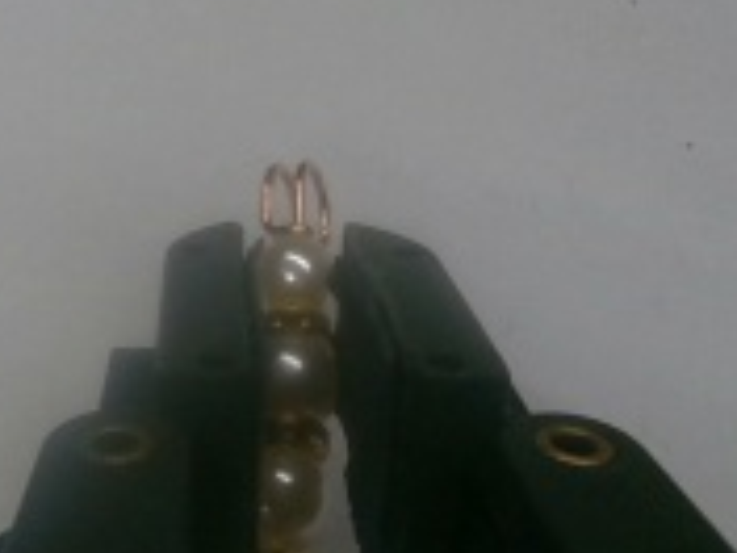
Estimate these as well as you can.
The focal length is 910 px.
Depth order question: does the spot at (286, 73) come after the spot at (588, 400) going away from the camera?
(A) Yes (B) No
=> A
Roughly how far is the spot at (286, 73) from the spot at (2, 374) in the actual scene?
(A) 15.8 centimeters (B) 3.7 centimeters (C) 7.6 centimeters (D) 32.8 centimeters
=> C
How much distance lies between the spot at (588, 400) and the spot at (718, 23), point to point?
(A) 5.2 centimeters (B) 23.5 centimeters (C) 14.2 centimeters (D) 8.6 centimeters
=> D
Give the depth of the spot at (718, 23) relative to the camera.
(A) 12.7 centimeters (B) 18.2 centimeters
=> B
